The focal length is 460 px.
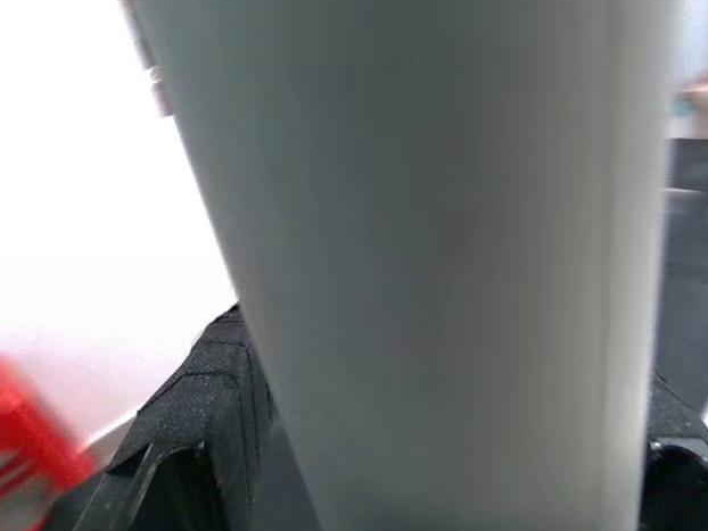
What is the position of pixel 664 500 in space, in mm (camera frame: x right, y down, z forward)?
(42, 32, 62)

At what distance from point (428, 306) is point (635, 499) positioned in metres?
0.046

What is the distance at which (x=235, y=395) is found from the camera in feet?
0.215

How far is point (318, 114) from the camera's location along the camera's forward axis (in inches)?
1.50

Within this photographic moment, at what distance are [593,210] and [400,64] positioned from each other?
21mm

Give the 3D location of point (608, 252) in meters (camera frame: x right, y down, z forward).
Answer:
(0.024, -0.001, 0.043)

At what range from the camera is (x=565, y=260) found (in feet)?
0.137

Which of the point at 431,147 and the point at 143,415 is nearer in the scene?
the point at 431,147

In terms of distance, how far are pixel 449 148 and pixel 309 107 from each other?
12 millimetres

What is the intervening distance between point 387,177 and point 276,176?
0.42 inches

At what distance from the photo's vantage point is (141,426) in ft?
0.199

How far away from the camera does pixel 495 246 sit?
0.041 m

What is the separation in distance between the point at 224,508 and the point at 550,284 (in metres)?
0.053

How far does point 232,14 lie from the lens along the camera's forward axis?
0.037m

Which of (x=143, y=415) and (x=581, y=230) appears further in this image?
(x=143, y=415)

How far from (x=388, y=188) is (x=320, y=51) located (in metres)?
0.012

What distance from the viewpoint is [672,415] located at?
0.065 metres

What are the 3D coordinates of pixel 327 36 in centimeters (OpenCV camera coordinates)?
(-0.2, -1.8, 3.5)

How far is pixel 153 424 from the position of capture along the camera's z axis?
2.39 inches

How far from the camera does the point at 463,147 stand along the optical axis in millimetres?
37

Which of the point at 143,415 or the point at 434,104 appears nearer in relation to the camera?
the point at 434,104
